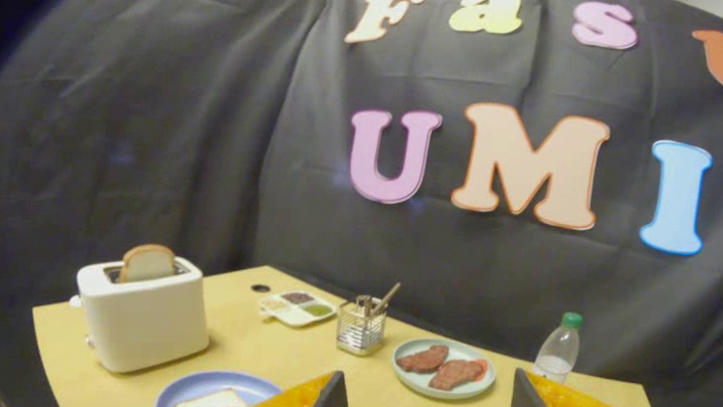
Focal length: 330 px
Input: Guess how far the plated bread at (210, 406) is from the lens. Answer in a sentence.
Output: From where the picture was taken, the plated bread at (210, 406) is about 34.0 centimeters away.
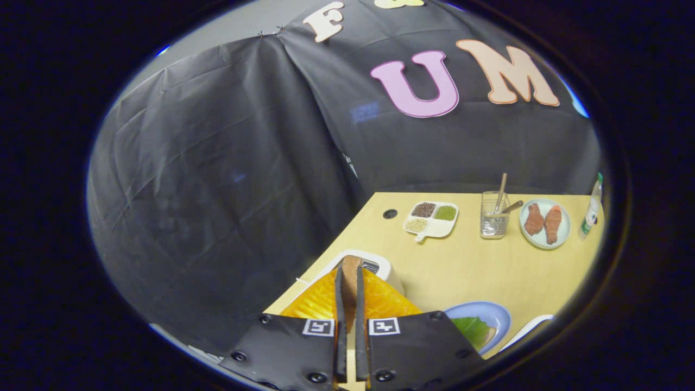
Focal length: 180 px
Input: Guess how far the pale wooden table at (466, 271) is from the lens. Answer in a sentence.
Output: From where the picture was taken, the pale wooden table at (466, 271) is about 32.4 centimeters away.
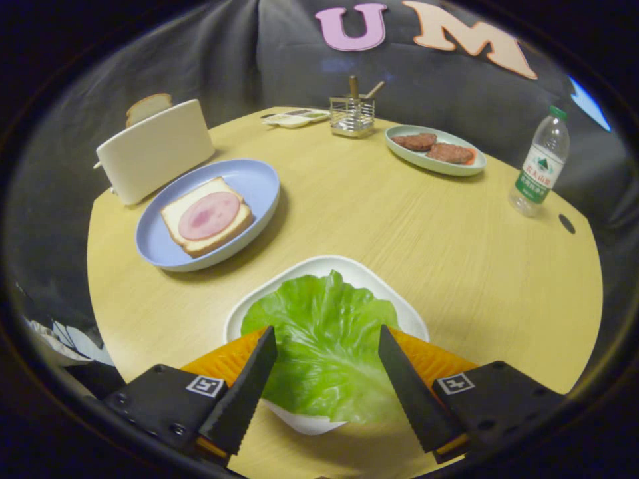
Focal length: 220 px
Input: Guess how far point (359, 242) is from the lens. Answer in a sentence.
Output: From where the picture was taken, point (359, 242) is about 24.5 centimeters away.
